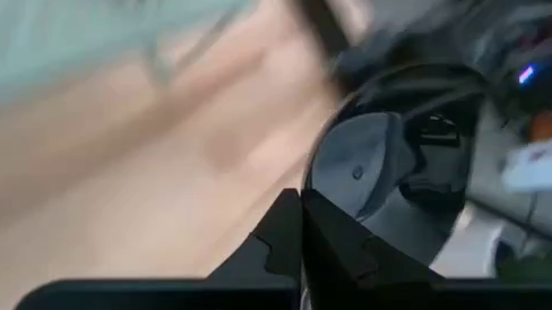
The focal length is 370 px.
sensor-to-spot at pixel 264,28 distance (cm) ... 49
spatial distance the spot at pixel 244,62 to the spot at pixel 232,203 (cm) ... 17
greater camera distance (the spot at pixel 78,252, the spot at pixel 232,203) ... spot at pixel 232,203
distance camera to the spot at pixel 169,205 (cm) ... 34
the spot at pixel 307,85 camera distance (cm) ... 51
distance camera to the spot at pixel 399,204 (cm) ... 13
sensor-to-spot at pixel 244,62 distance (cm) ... 45
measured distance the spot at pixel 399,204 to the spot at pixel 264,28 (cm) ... 41
